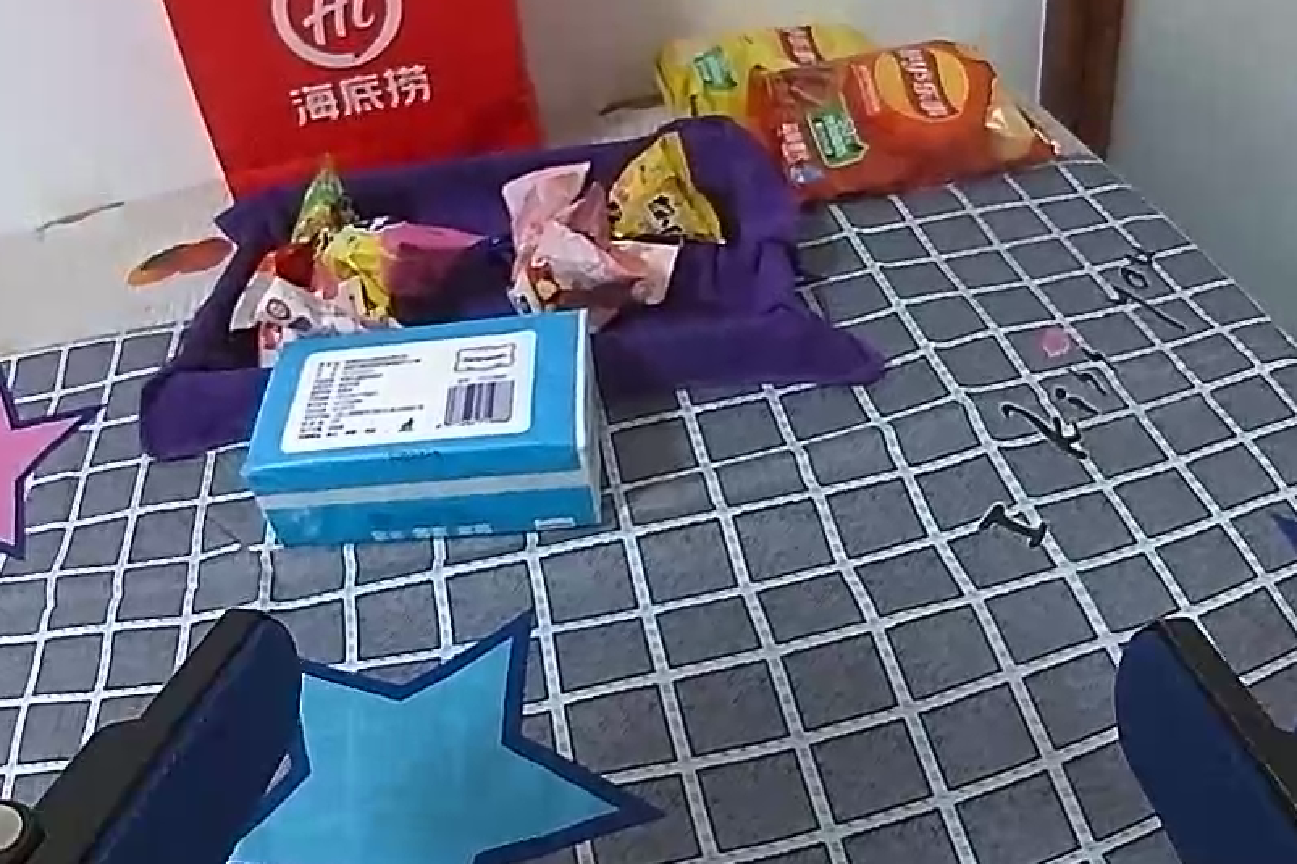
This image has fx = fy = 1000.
- width of the blue box at (469, 425) (centimeters): 9.8
